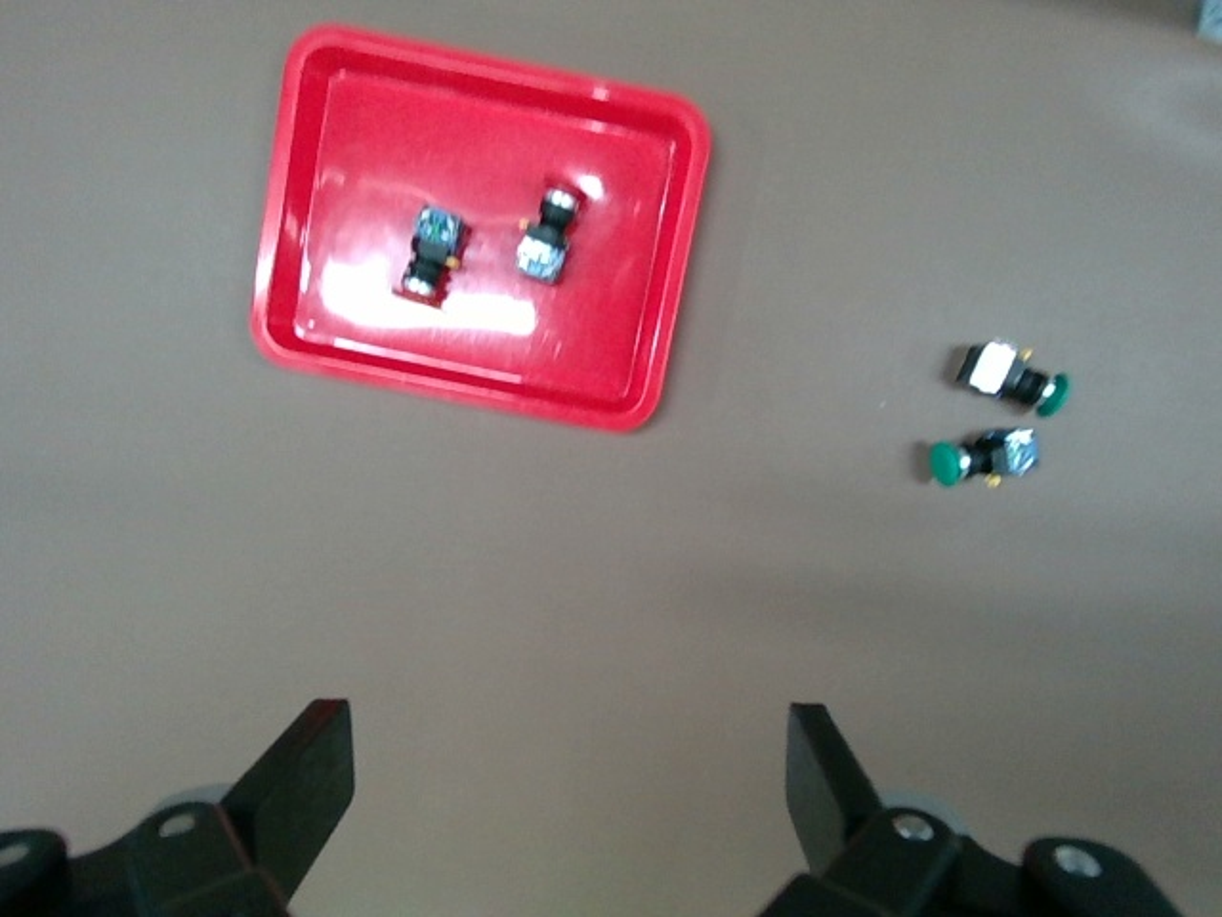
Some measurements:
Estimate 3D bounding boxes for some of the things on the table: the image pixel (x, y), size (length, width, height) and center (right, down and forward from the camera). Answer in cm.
red plastic tray: [371, 128]; [33.1, 26.2, 3.0]; [-10.5, -17.8, 59.7] cm

